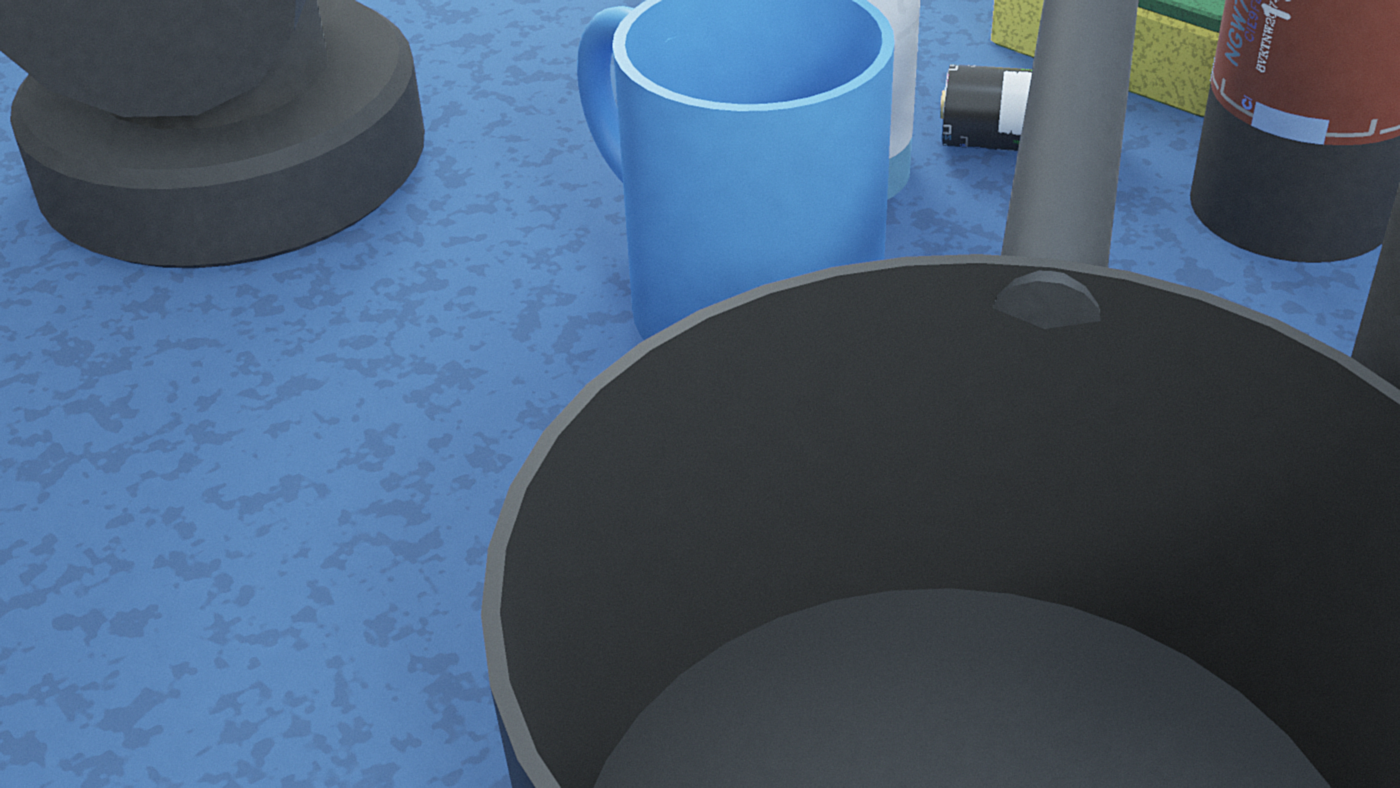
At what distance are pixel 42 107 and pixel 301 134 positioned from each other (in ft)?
0.281

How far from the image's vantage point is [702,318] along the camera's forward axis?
321 millimetres

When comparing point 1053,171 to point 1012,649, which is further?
point 1012,649

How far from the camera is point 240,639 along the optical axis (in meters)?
0.389

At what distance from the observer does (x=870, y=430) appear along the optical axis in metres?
0.357

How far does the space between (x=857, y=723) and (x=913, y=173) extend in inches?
8.83

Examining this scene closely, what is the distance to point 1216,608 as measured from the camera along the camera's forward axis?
0.357 m

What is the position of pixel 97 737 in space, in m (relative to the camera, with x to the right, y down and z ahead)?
(-0.133, 0.076, 0.368)

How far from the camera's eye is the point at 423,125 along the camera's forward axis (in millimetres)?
549

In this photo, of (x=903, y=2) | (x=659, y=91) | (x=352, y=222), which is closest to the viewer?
(x=659, y=91)

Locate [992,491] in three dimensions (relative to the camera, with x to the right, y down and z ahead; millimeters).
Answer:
(64, 21, 368)

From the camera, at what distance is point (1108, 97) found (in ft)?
1.194

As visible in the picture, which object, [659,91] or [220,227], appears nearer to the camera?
[659,91]

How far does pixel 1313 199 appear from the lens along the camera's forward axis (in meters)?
0.474

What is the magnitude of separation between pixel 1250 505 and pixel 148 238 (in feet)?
1.056

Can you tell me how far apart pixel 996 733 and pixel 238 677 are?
0.170 m

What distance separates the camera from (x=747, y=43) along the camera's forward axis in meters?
0.464
